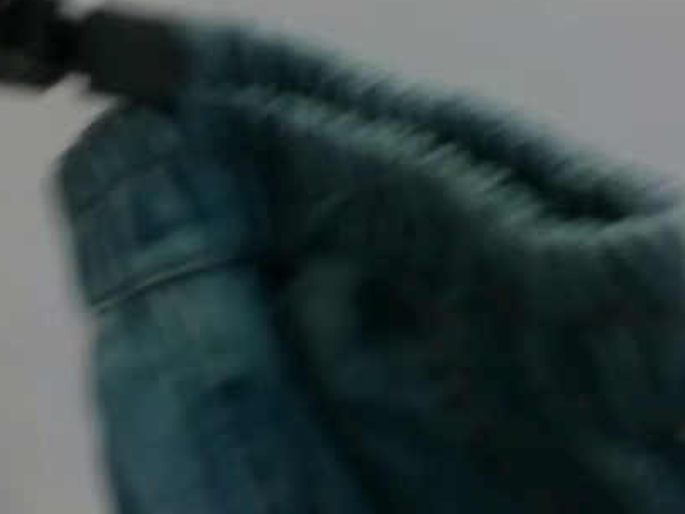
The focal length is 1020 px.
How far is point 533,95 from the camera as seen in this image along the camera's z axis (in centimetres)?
45.8

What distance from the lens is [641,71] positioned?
1.410ft

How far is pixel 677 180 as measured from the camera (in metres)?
0.428

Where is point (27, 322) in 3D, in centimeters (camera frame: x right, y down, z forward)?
(-22.3, 4.6, 73.6)

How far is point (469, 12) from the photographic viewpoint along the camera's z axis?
47.1 centimetres

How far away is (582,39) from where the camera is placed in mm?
442

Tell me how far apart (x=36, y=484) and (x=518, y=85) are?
1.614 ft

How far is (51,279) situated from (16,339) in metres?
0.059

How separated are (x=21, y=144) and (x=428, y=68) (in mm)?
341

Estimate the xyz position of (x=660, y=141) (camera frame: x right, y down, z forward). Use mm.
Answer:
(134, -49, 430)

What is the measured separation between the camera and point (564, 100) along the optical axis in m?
0.450

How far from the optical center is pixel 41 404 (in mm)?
745

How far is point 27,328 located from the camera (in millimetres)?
737

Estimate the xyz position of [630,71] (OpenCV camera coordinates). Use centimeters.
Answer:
(12.2, -7.9, 43.2)

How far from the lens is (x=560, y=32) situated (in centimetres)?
44.7
